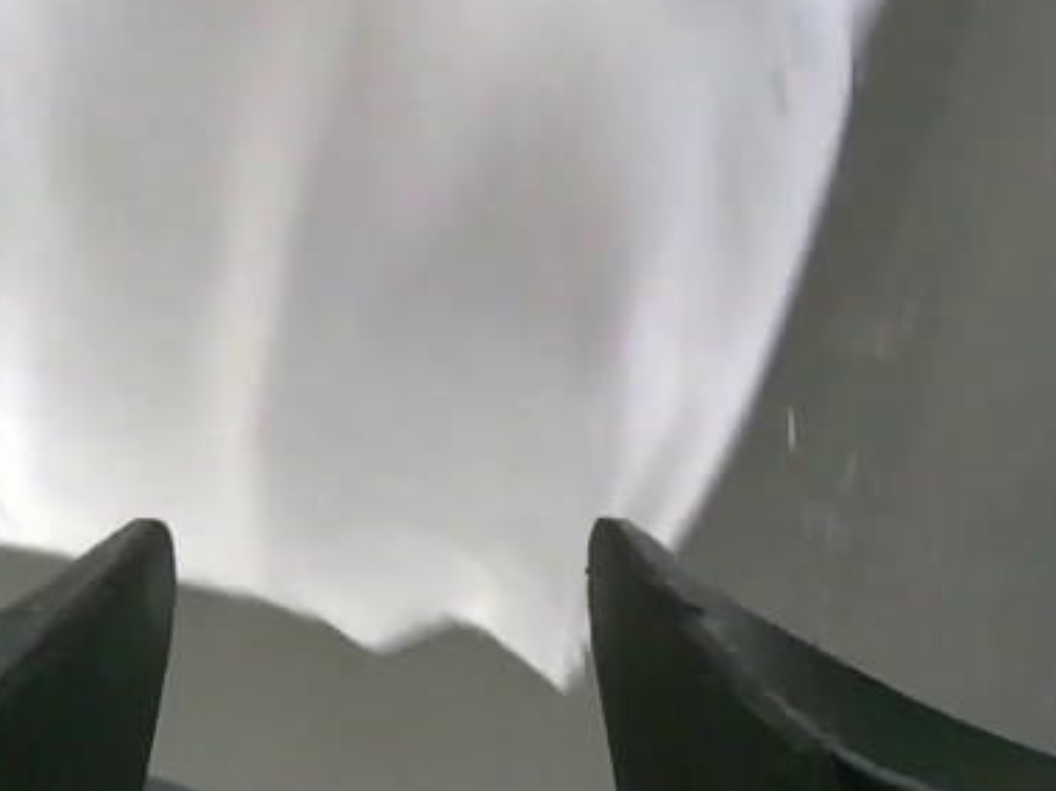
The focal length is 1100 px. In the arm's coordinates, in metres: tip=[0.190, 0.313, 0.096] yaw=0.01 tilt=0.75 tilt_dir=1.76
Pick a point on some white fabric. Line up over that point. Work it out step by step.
White fabric: at (324, 107)
Where the gripper would land: (440, 449)
Error right in the picture ~ -0.022 m
Error up in the picture ~ 0.066 m
Picture right, in the arm's axes = (cos(yaw), sin(yaw)) = (cos(0.01), sin(0.01)) = (1.000, 0.010)
Picture up, in the arm's axes = (-sin(yaw), cos(yaw)) = (-0.010, 1.000)
Move = error right * picture right + error up * picture up = -0.022 * (1.000, 0.010) + 0.066 * (-0.010, 1.000) = (-0.023, 0.066) m
Goal = tip + move = (0.190, 0.313) + (-0.023, 0.066) = (0.167, 0.379) m
Length of the move = sqrt((-0.023)**2 + 0.066**2) = 0.070 m
Lined up already (within 0.02 m)? 0.070 >= 0.02, so no
